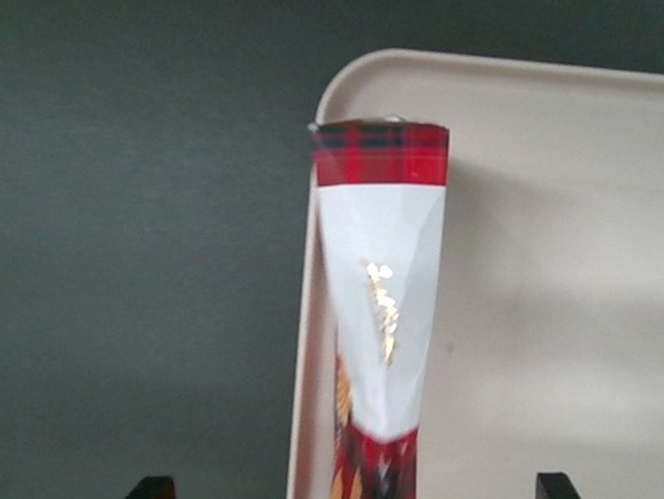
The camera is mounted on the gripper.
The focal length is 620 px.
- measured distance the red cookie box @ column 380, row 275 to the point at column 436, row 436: 139mm
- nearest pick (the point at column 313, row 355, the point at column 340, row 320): the point at column 340, row 320
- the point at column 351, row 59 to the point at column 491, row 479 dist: 203mm
